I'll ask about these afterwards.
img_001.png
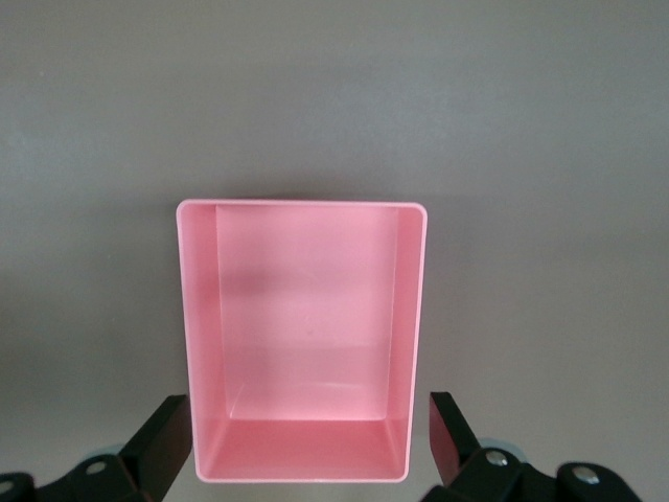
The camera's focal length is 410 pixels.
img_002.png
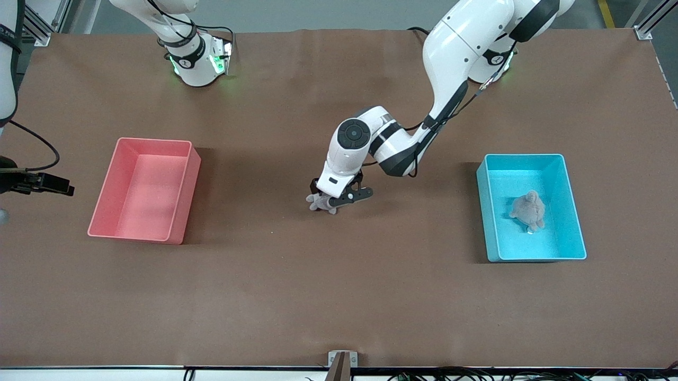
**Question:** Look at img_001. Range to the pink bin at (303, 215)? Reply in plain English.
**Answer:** The camera sees the pink bin at (303, 215) at a depth of 48.6 cm.

